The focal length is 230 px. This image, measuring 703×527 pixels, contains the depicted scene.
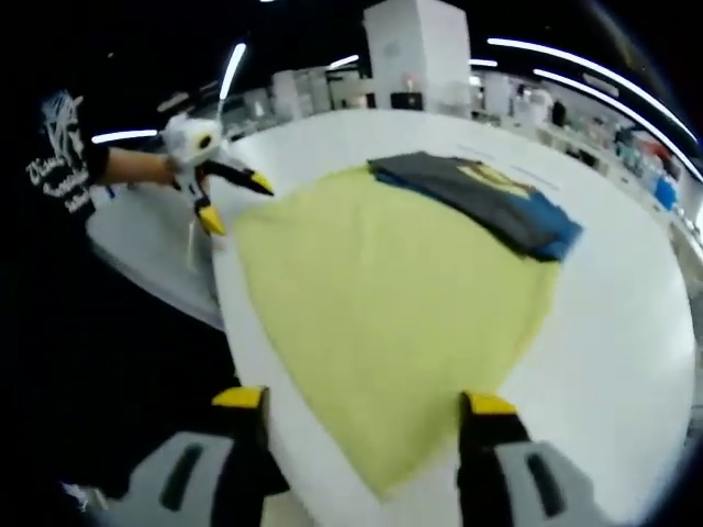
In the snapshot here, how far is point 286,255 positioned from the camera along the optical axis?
225 mm

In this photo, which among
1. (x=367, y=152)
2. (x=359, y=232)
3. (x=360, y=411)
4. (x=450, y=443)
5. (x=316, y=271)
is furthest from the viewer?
(x=367, y=152)

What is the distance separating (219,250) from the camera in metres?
0.25

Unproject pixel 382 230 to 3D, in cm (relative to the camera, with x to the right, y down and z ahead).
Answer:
(2.3, -5.5, 23.1)

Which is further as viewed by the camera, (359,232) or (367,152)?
(367,152)

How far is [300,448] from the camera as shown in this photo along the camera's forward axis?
104mm

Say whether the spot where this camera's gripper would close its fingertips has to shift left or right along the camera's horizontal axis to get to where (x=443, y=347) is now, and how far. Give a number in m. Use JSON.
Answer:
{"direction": "right", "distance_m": 0.042}

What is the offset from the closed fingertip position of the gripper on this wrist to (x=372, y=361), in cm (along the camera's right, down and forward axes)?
(-0.3, -0.6, 1.1)

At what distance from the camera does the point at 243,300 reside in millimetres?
190

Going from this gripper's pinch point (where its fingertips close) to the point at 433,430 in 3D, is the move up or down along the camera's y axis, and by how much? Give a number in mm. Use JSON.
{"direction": "down", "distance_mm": 25}

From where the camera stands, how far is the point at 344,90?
14.281 feet

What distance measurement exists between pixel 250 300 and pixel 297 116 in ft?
20.68

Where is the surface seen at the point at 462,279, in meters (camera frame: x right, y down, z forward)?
(0.083, -0.003, 0.174)

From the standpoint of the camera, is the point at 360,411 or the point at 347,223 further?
the point at 347,223

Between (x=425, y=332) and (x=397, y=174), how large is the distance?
0.851 feet

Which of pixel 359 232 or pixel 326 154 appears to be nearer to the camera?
pixel 359 232

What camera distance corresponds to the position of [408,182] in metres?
0.30

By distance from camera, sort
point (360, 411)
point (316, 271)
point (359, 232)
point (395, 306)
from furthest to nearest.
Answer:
point (359, 232) > point (316, 271) > point (395, 306) > point (360, 411)

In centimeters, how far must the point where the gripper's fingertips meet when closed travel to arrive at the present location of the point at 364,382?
1.0

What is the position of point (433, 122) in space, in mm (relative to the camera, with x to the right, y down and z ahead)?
(300, -665, 746)

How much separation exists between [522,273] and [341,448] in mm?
194

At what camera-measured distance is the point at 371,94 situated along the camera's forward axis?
282.5 cm

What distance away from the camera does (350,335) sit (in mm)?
154

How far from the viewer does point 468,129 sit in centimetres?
65.4

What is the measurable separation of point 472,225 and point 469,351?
14.8cm

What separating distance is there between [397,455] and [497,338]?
98mm

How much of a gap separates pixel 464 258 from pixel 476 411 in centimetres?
14.1
